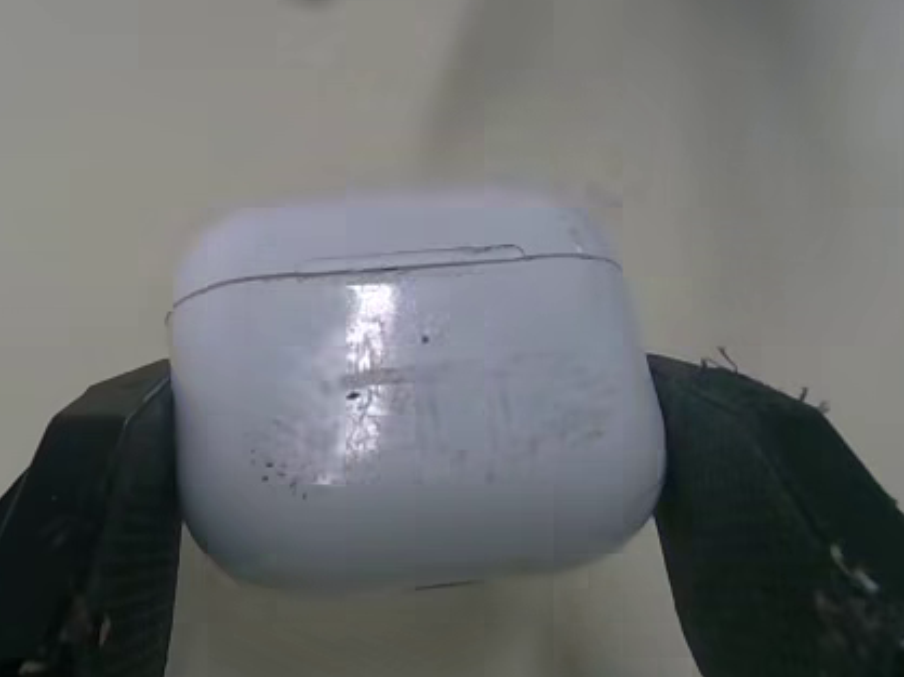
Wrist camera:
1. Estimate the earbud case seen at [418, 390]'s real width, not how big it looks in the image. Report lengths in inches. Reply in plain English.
About 1.9 in, judging by the image.
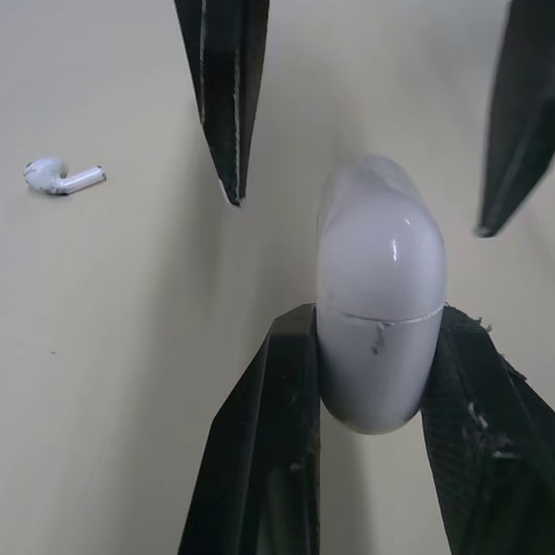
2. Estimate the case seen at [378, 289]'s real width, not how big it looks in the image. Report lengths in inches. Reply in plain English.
About 0.8 in, judging by the image.
